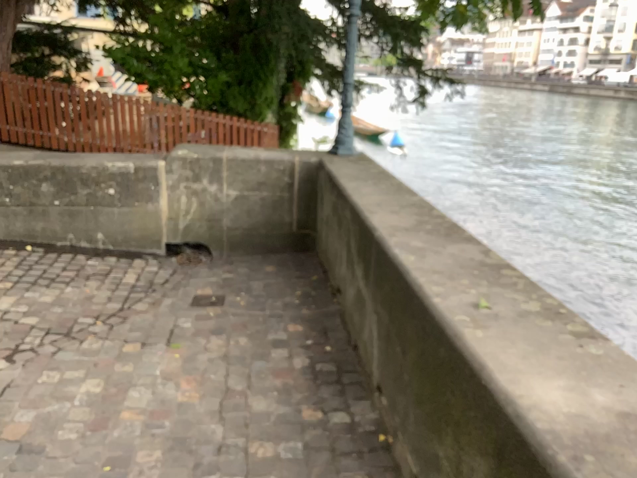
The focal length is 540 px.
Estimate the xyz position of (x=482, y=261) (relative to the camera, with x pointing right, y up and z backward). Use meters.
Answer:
(0.65, -0.08, -2.05)

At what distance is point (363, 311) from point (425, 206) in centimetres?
71

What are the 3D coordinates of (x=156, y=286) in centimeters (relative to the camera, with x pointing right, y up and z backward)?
(-106, -32, -363)

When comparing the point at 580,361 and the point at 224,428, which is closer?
the point at 580,361

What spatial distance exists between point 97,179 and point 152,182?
1.32 ft

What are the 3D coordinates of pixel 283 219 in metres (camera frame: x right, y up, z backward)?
(-0.24, 0.16, -4.36)

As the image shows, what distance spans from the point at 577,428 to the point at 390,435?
1.12 m

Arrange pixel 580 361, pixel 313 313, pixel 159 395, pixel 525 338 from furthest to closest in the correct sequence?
pixel 313 313, pixel 159 395, pixel 525 338, pixel 580 361

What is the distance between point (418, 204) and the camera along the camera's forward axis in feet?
9.73

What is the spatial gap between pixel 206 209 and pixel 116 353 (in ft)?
5.74

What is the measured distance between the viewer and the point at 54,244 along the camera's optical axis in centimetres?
415

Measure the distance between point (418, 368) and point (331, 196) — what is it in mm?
1961

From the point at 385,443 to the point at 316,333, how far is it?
99cm

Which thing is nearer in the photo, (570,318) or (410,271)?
(570,318)

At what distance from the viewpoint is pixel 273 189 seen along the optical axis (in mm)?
4277

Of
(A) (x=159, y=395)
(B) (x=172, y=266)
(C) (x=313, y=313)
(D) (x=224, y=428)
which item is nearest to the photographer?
(D) (x=224, y=428)

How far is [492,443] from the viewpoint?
4.02ft

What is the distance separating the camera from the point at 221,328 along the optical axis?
3.02 meters

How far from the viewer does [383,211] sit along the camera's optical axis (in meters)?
2.68

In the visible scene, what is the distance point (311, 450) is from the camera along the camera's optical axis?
2037mm

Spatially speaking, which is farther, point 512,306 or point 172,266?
point 172,266

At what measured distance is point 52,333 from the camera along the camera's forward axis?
2.86m

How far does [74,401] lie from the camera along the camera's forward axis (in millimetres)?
2295
